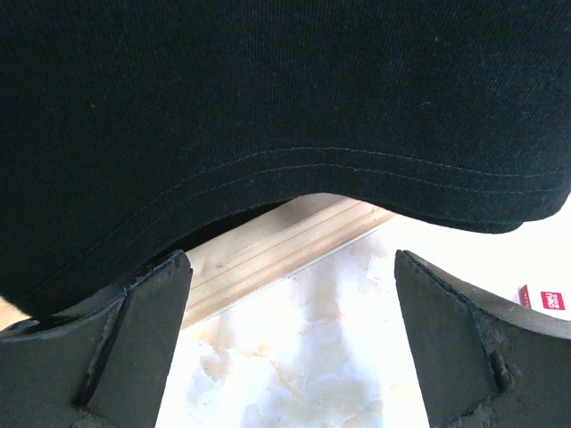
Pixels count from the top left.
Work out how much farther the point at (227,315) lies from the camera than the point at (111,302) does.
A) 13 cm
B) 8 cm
A) 13 cm
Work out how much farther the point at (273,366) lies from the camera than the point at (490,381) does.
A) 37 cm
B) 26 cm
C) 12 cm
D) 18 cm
C) 12 cm
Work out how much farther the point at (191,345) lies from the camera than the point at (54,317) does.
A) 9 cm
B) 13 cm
B) 13 cm
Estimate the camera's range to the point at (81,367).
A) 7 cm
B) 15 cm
A) 7 cm
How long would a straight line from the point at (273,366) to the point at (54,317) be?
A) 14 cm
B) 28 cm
A) 14 cm
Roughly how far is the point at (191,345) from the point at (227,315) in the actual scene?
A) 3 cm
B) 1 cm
A) 3 cm
